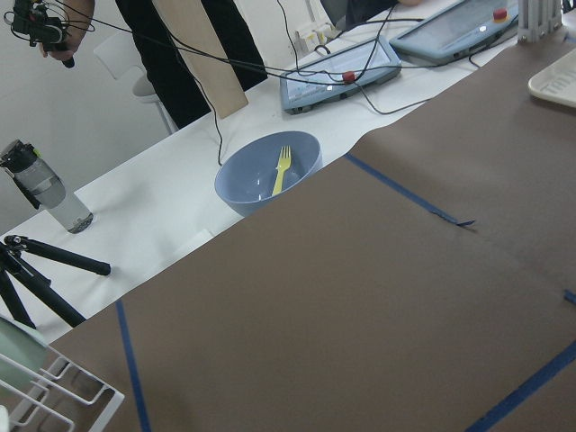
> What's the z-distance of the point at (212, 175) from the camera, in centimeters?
94.7 centimeters
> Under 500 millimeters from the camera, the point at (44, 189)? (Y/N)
N
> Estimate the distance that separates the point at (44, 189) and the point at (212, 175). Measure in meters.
0.361 meters
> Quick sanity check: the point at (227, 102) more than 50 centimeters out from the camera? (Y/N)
Y
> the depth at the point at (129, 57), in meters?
1.738 meters
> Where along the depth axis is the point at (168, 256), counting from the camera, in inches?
30.9 inches
